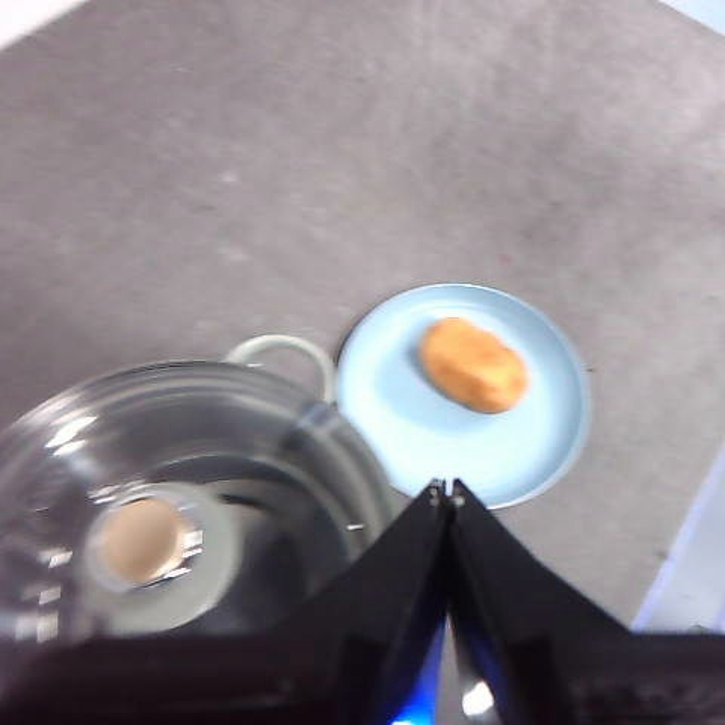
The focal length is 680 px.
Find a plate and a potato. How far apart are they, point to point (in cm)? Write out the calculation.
Plate: pixel (511, 453), depth ≈ 55.3 cm
Potato: pixel (467, 361), depth ≈ 52.6 cm
Gap in the image plane ≈ 8.3 cm
Depth gap = 55.3 − 52.6 = 2.7 cm
Distance = √(gap in the image plane² + depth gap²) = √(8.3² + 2.7²) = 8.7 cm
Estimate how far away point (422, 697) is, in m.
0.10
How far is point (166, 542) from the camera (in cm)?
31.2
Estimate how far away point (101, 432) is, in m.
0.40
